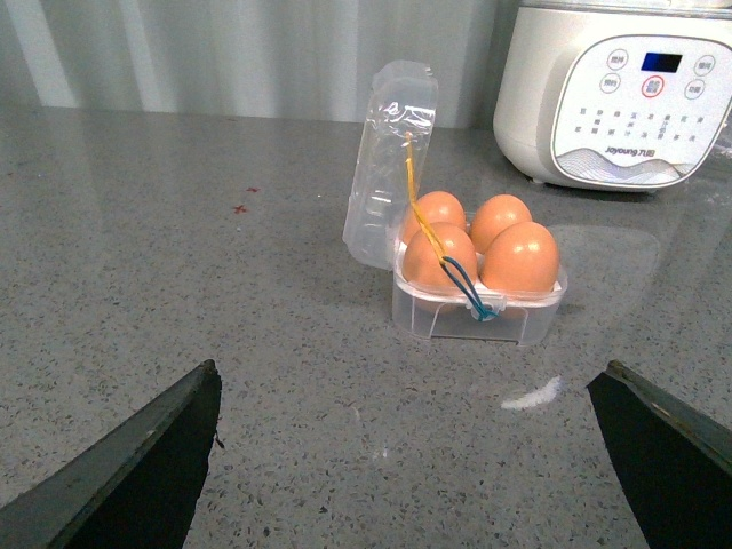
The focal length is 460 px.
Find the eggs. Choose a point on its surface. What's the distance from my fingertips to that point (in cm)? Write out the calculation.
Where the fingertips would meet: at (405, 377), depth ≈ 10.2 cm
Eggs: at (520, 257), depth ≈ 24.4 cm
Ahead = object depth - fingertip depth = 24.4 - 10.2 = 14.2 cm
Right of the fingertips ≈ 7.5 cm
Down from the fingertips ≈ -3.4 cm
Straight-line distance = sqrt(ahead^2 + right^2 + down^2) = sqrt(14.2^2 + 7.5^2 + (-3.4)^2) = 16.4 cm
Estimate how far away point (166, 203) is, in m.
0.41
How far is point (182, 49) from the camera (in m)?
0.66
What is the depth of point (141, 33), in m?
0.65
